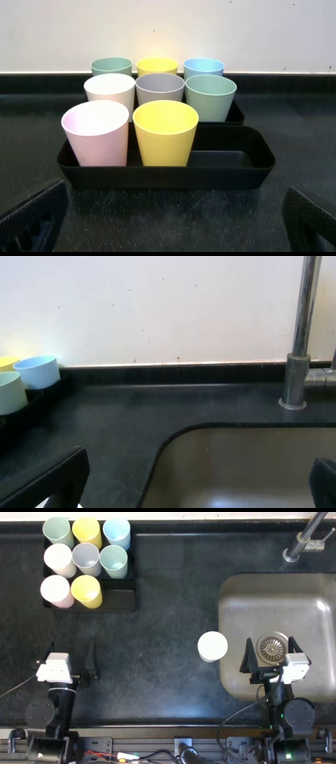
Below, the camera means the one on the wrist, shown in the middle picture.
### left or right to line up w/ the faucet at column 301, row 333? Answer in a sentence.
In this image, the faucet at column 301, row 333 sits on the gripper's right.

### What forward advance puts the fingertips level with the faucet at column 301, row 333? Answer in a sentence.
Measured along the approach axis, the fingertips are short of the faucet at column 301, row 333 by 298 millimetres.

